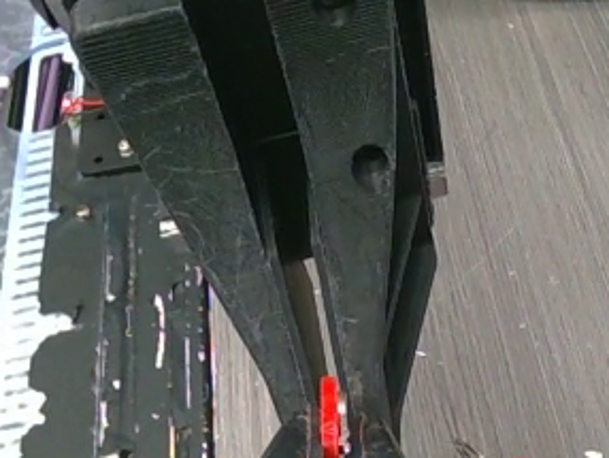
The spot at [297, 235] sits twenty-one centimetres from the camera.
The spot at [471, 224] sits forty-nine centimetres from the camera.
The spot at [92, 116] sits sixty centimetres from the camera.
The spot at [297, 77] sits sixteen centimetres from the camera.
The spot at [401, 367] sits twenty centimetres from the camera.
The spot at [194, 339] sits forty-eight centimetres from the camera.
The spot at [407, 335] is at a depth of twenty-one centimetres.
